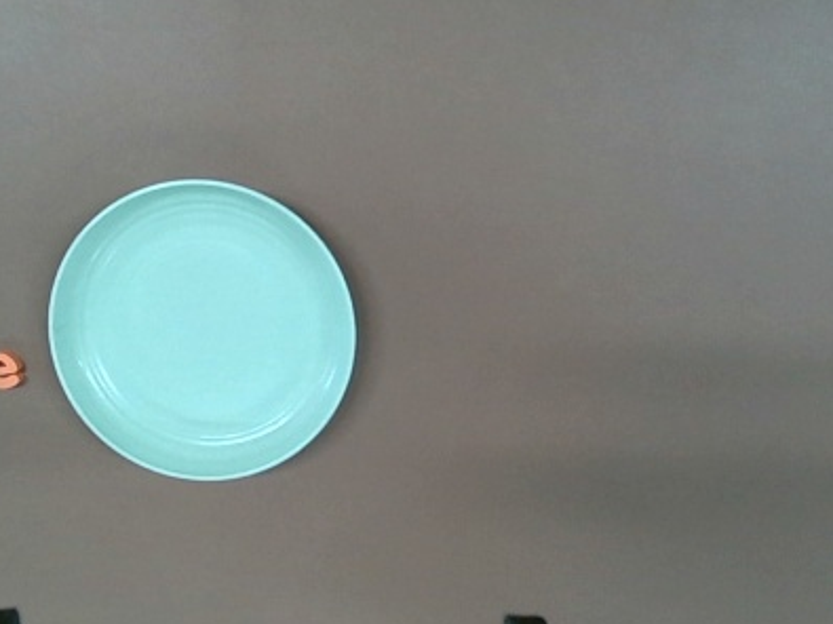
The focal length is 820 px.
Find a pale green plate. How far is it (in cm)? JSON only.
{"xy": [205, 332], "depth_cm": 54.2}
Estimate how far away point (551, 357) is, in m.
0.536
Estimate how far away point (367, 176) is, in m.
0.516
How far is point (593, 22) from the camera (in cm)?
48.8
